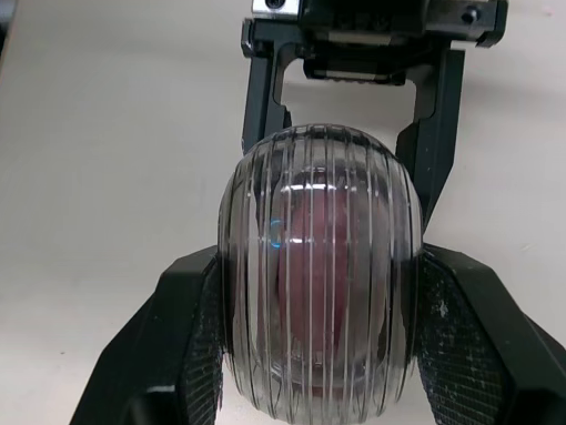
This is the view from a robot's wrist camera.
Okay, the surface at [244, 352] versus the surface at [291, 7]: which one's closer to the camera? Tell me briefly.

The nearer one is the surface at [244, 352].

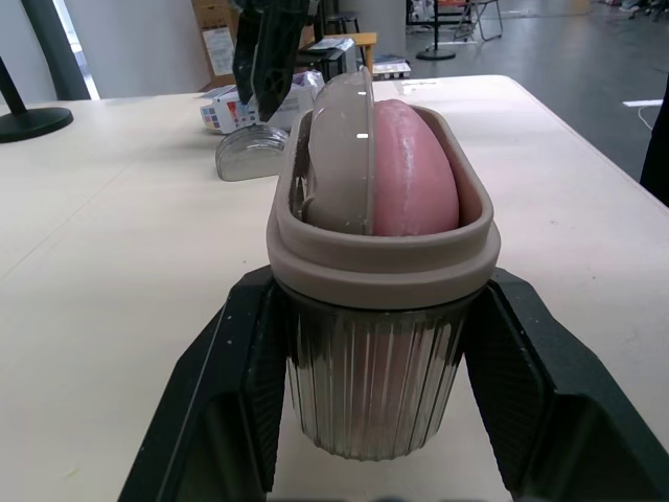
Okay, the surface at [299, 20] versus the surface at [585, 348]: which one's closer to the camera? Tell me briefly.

The nearer one is the surface at [585, 348].

